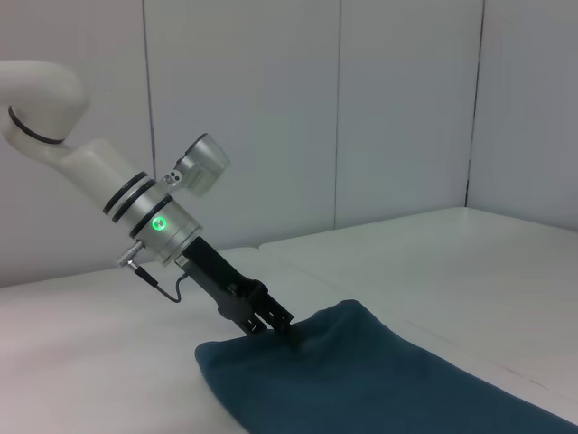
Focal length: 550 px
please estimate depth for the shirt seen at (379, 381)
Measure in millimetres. The depth is 574 mm.
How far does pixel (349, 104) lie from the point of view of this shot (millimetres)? 1087 mm, roughly.
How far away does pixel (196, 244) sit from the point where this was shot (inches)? About 23.3 in from the camera.
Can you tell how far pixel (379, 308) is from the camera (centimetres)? Roughly 75.2 cm from the viewpoint.
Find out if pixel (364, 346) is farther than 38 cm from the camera Yes.
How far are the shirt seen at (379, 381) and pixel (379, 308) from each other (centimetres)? Just about 18.6 cm.
